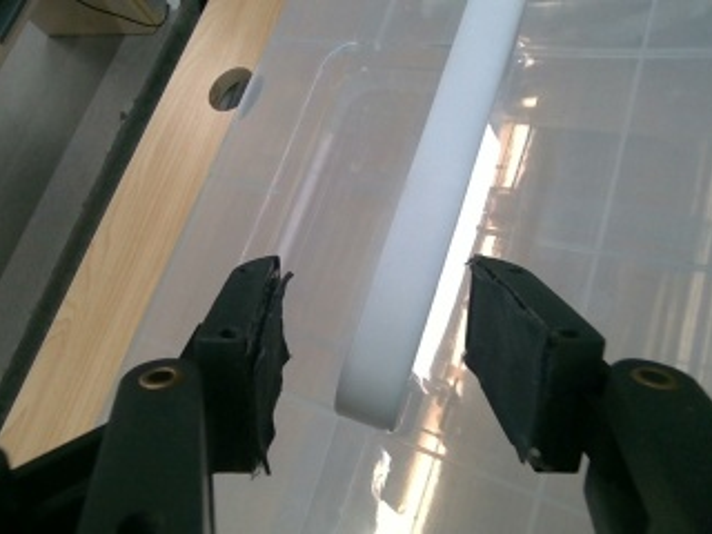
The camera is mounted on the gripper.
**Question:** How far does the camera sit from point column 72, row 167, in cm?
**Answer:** Around 143.0 cm.

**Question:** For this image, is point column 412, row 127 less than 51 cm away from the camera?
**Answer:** Yes.

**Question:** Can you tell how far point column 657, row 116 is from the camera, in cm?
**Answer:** Around 31.6 cm.

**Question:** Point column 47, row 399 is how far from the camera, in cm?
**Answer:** Around 39.4 cm.

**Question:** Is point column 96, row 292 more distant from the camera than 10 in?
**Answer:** Yes.

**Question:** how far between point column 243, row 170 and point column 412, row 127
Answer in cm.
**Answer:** Around 14.7 cm.

